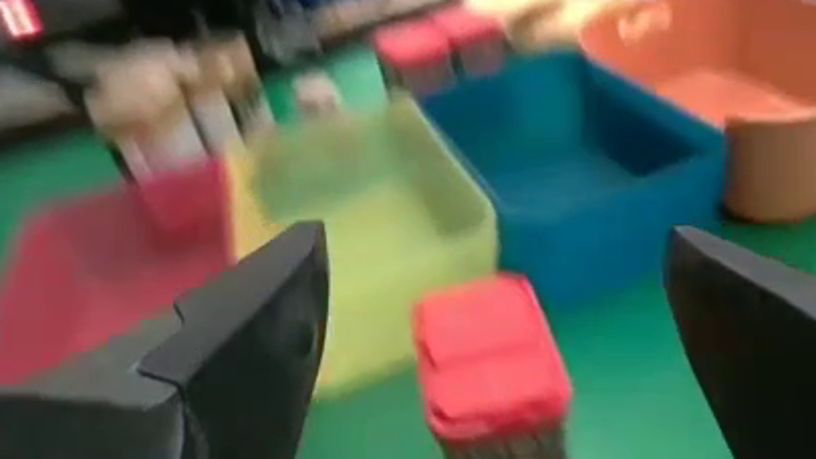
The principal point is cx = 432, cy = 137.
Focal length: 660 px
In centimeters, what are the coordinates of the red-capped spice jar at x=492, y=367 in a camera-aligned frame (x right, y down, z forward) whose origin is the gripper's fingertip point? (0.8, 5.9, 11.1)
